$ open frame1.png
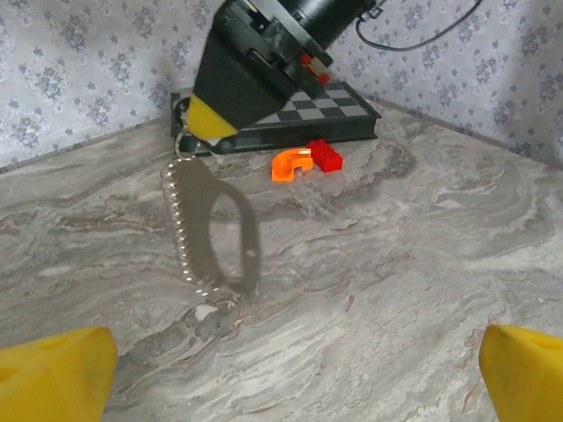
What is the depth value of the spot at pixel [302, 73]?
19.2 cm
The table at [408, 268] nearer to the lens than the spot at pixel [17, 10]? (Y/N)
Y
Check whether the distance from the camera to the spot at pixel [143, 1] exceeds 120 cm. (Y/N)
N
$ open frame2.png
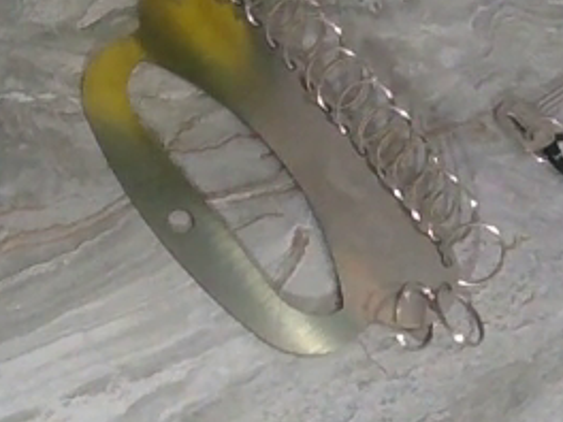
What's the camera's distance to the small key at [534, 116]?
33.7 cm
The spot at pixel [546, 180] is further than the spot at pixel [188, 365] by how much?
8.1 cm
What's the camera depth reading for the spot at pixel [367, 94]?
31.0 cm
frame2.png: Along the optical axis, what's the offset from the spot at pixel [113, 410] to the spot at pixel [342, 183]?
5.6 cm
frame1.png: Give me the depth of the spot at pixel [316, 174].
56.1 cm
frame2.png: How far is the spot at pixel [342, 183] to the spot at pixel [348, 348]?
5.8 cm
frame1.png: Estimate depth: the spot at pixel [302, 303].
37.4 cm
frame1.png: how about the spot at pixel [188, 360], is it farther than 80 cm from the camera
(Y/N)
N
